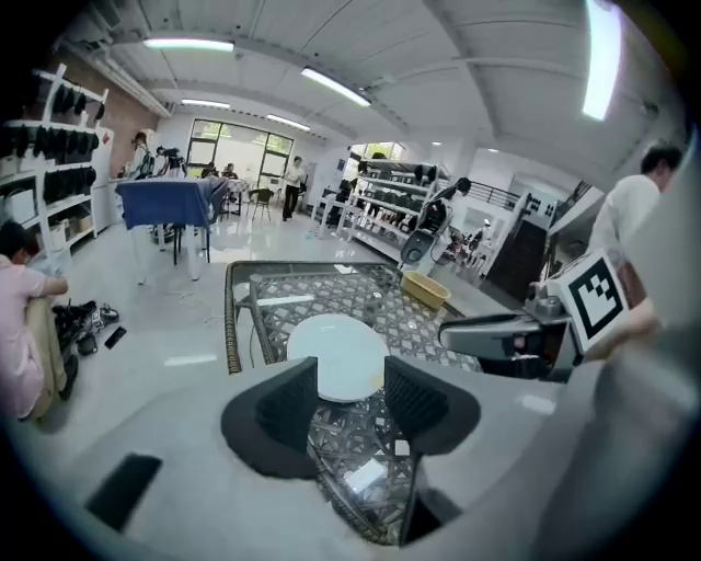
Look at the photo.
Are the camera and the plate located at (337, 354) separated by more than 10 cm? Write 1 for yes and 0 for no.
1

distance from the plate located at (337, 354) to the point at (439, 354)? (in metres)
Roughly 0.237 m.

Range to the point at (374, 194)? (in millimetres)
Roughly 3377 mm.

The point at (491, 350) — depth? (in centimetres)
Roughly 12.0 cm.

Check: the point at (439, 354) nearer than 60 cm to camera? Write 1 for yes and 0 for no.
1

